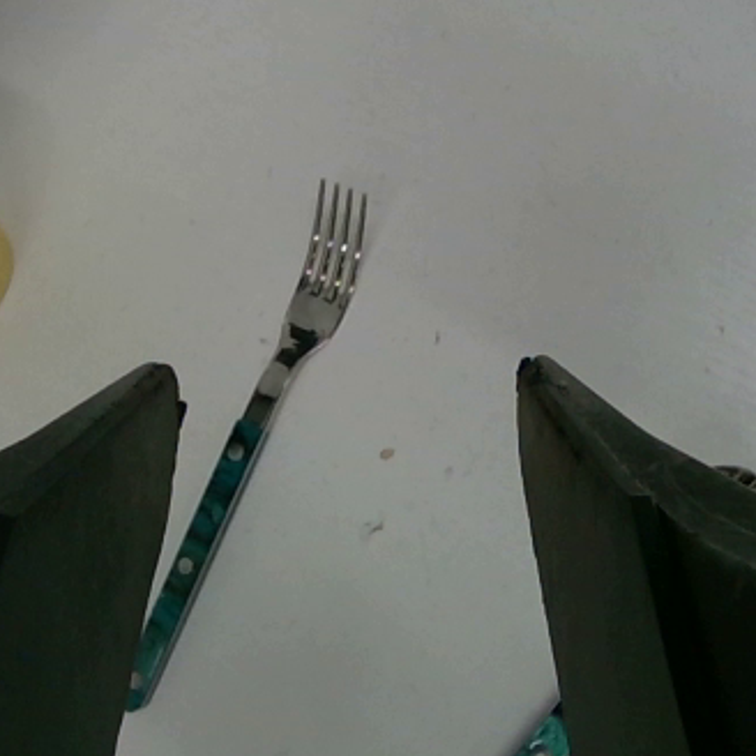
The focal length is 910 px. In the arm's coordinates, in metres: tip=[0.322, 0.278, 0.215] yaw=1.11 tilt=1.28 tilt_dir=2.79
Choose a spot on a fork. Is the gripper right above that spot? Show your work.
Fork: at (335, 250)
Going straight down, the gripper lands at: (547, 511)
Offset right in the image ≈ -0.076 m
Offset up in the image ≈ 0.105 m
Image right, in the arm's axes = (cos(yaw), sin(yaw)) = (cos(1.11), sin(1.11)) = (0.445, 0.896)
Image up, in the arm's axes = (-sin(yaw), cos(yaw)) = (-0.896, 0.445)
Move = offset right * image right + offset up * image up = -0.076 * (0.445, 0.896) + 0.105 * (-0.896, 0.445) = (-0.128, -0.021) m
Goal = tip + move = (0.322, 0.278) + (-0.128, -0.021) = (0.194, 0.257) m
Length of the move = sqrt((-0.128)^2 + (-0.021)^2) = 0.130 m
Lined up (within 0.02 m)? 0.130 >= 0.02, so no
